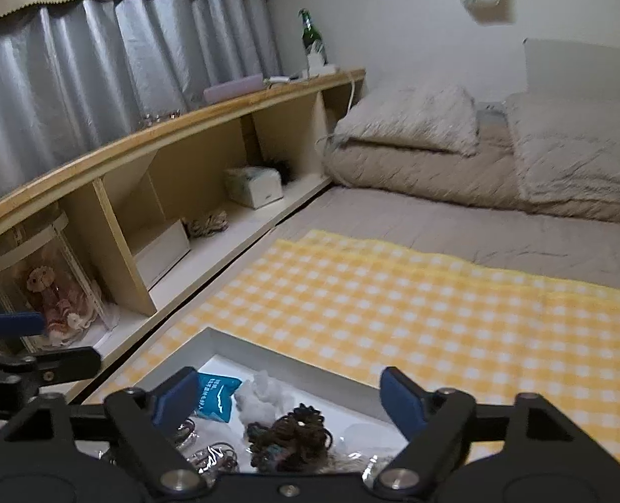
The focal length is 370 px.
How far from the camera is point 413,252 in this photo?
0.66m

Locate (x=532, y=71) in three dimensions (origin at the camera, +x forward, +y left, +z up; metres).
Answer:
(0.882, -0.668, 0.554)

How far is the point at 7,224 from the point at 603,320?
81.0 centimetres

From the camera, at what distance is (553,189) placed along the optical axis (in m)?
0.69

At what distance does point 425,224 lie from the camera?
755 mm

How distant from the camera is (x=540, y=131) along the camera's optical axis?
0.75 metres

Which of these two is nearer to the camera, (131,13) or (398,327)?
(398,327)

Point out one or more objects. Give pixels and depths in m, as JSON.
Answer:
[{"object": "white fluffy wad", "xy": [258, 391], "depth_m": 0.382}, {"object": "white shallow box", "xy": [310, 376], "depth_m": 0.405}, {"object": "yellow checked cloth", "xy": [460, 304], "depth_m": 0.527}, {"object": "blue packet", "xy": [216, 396], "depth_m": 0.404}, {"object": "long wooden shelf", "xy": [145, 143], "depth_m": 0.514}]

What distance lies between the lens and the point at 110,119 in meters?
0.74

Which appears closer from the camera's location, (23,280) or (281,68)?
(23,280)

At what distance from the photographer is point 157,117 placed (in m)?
0.86

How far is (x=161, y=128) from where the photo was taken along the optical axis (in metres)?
0.53

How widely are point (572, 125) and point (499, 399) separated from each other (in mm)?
736

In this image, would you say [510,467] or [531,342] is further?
[531,342]

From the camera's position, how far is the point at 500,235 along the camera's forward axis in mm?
677

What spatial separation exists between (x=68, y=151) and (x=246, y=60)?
25.61 inches

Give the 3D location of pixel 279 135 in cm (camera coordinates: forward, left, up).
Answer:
(105.3, 8.5, 34.1)

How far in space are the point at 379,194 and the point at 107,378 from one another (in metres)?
0.73
